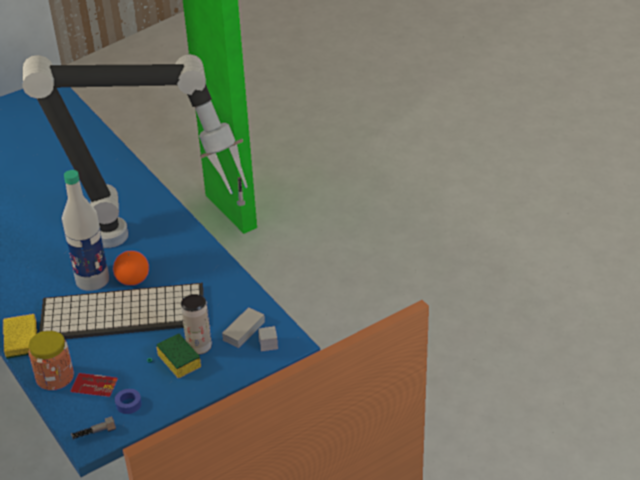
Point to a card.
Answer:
(94, 384)

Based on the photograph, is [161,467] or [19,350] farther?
[19,350]

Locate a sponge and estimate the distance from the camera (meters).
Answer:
(18, 335), 2.593 meters

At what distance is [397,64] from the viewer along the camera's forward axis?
16.661 feet

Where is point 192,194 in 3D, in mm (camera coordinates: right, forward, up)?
(-469, 4442, 167)

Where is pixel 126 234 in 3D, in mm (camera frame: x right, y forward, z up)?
(-458, 2857, 13)

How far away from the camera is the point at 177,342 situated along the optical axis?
8.362 ft

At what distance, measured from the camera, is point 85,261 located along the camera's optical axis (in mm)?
2676

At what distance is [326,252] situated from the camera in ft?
13.675

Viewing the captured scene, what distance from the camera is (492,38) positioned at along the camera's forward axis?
5214 millimetres

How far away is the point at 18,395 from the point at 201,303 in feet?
4.694

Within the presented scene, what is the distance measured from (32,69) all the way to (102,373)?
0.654 metres

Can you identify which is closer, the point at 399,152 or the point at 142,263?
the point at 142,263

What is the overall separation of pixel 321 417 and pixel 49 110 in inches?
38.04

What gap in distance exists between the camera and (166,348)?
253.6 cm

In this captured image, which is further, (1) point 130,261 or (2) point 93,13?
(2) point 93,13

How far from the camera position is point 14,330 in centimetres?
260.5

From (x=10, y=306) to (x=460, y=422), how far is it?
145.7 cm

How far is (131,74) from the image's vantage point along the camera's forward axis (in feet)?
8.701
